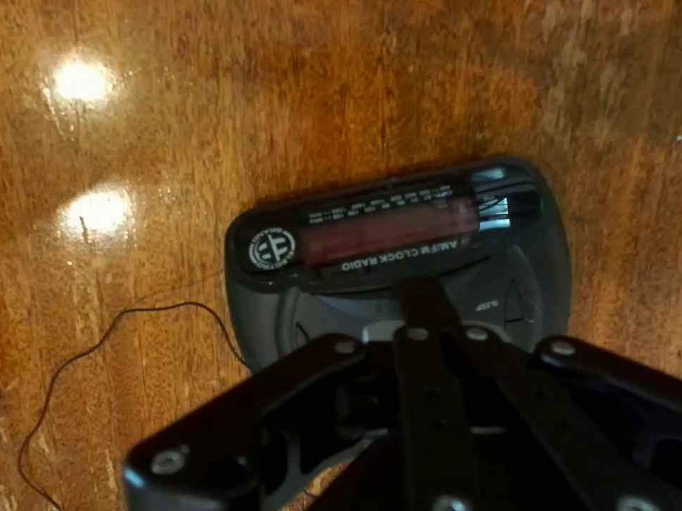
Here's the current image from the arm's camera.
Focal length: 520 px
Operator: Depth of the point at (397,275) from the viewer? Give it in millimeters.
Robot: Roughly 188 mm from the viewpoint.
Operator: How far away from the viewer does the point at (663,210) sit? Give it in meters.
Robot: It's 0.237 m away.
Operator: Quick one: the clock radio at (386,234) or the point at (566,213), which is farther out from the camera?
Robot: The point at (566,213) is the farther one.
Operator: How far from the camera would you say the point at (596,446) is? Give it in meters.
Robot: 0.084 m or so.
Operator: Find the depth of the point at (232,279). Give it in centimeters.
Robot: That's 19.7 cm.
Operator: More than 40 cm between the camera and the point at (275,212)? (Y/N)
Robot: N
